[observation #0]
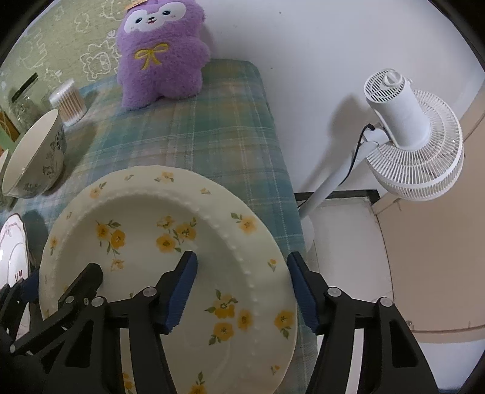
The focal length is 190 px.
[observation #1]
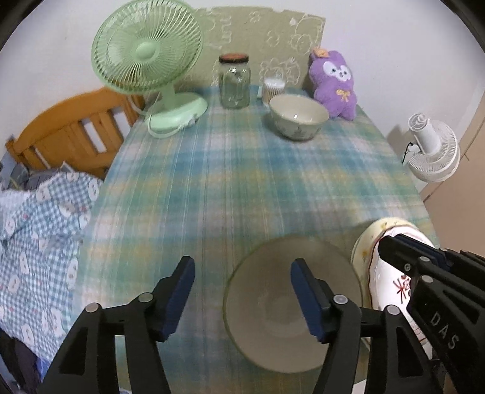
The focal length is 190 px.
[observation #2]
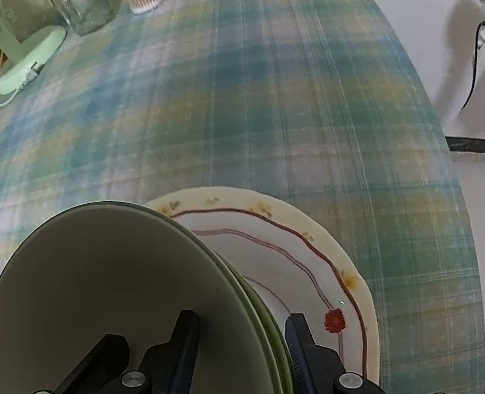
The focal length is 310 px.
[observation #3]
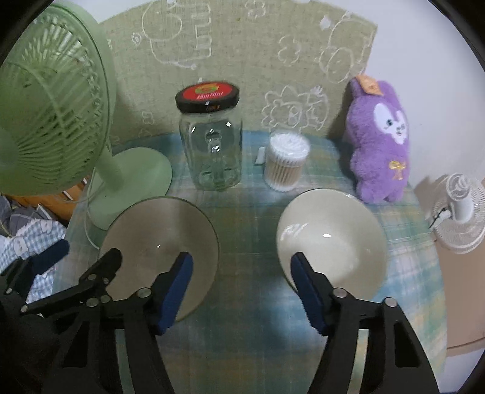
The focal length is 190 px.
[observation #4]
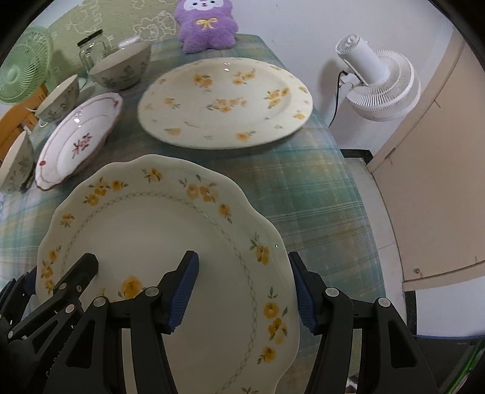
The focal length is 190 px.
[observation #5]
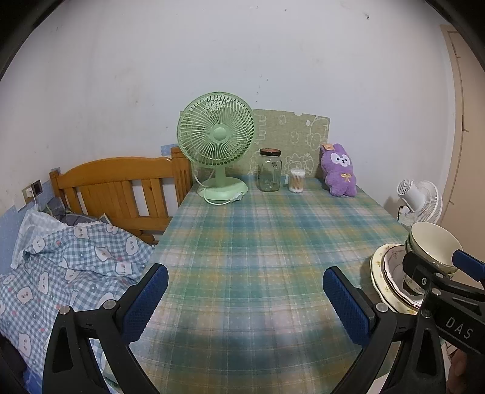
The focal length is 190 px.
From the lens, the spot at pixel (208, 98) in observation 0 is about 213 mm away.
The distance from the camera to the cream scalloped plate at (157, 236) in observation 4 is 129 mm.
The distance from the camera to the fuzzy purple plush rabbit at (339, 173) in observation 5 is 611 mm.
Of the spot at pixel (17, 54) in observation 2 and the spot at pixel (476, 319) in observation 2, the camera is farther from the spot at pixel (17, 54) in observation 2.
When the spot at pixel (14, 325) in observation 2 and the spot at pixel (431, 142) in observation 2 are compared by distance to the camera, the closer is the spot at pixel (14, 325) in observation 2.
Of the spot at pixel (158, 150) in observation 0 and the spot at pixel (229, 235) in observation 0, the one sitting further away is the spot at pixel (158, 150) in observation 0.
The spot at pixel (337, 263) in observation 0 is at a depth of 845 mm.
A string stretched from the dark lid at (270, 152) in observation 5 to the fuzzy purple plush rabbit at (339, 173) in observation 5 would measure 273 mm.
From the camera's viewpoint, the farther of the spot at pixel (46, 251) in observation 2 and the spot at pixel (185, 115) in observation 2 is the spot at pixel (185, 115) in observation 2.
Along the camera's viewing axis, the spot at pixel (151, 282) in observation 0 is 120 mm out.
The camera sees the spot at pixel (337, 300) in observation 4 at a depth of 67 mm.
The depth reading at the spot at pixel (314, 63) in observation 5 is 519 mm.
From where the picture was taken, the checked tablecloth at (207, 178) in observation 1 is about 329 mm away.
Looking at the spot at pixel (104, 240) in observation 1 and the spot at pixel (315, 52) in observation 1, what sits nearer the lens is the spot at pixel (104, 240) in observation 1.
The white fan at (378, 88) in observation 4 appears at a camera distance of 336 mm.
